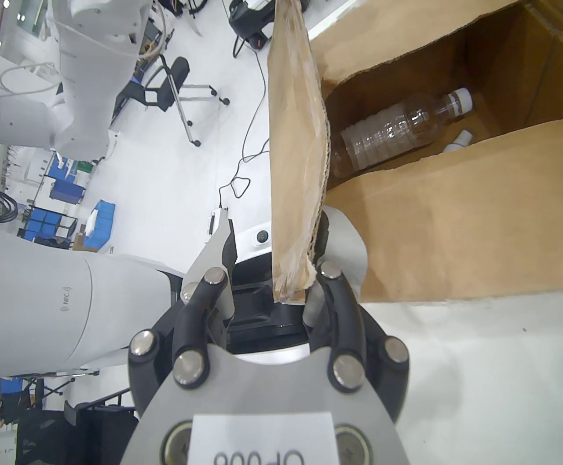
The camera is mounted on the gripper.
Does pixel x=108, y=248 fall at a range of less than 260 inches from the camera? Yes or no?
Yes
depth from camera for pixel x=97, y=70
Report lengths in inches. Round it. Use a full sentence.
The distance from the camera to pixel x=97, y=70 is 11 inches.
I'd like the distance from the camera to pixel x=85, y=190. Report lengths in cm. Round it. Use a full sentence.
Measured from the camera, pixel x=85, y=190 is 416 centimeters away.
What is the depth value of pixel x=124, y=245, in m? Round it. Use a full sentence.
Pixel x=124, y=245 is at a depth of 2.39 meters.
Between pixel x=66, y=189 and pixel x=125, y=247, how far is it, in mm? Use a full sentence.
Going straight from pixel x=125, y=247 to pixel x=66, y=189 covers 2852 millimeters.
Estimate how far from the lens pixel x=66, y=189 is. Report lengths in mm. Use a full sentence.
Measured from the camera, pixel x=66, y=189 is 3857 millimeters away.
